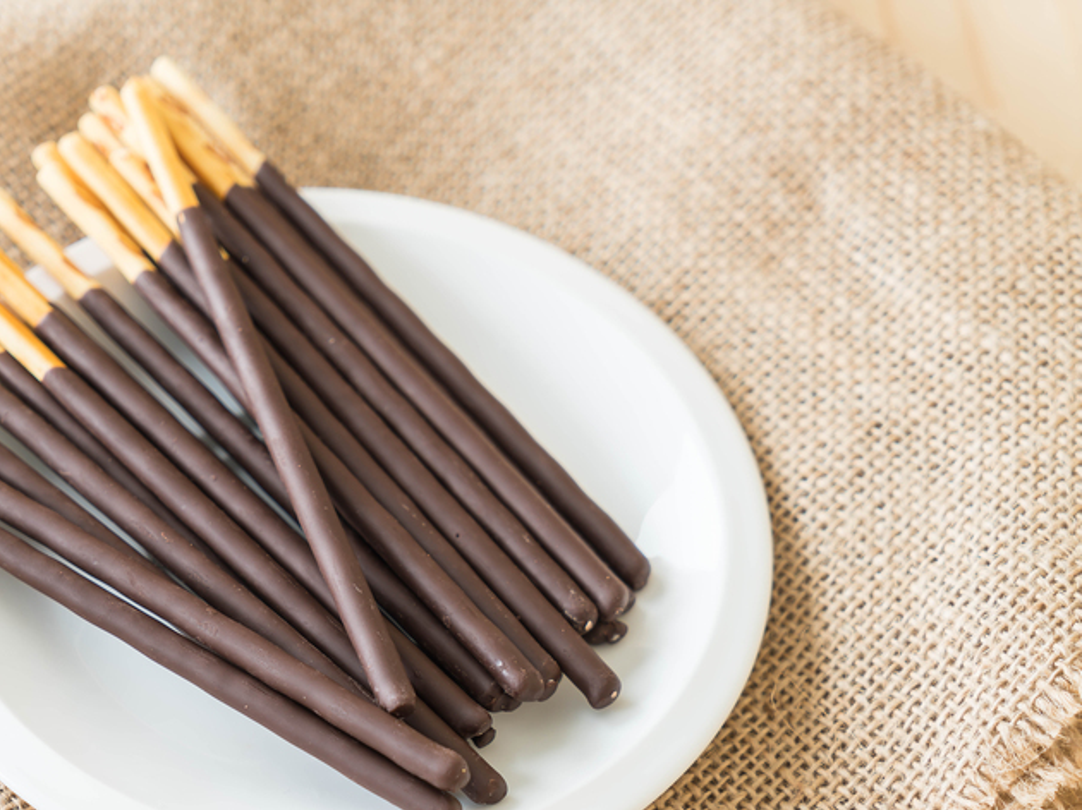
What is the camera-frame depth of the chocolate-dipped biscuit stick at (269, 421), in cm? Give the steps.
Edges: (130, 77), (404, 713)
Physical size across the view ≈ 12.2 cm
Size in the image = √((404 − 130)² + (713 − 77)²) = 693 px
Focal length ≈ 3000 px
Depth = focal length × physical size ÷ size in the image = 3000 × 12.2 ÷ 693 = 52.8 cm
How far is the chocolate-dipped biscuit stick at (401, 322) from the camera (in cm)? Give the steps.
Edges: (151, 75), (638, 589)
Physical size across the view ≈ 12.9 cm
Size in the image = √((638 − 151)² + (589 − 75)²) = 708 px
Depth = focal length × physical size ÷ size in the image = 3000 × 12.9 ÷ 708 = 54.7 cm
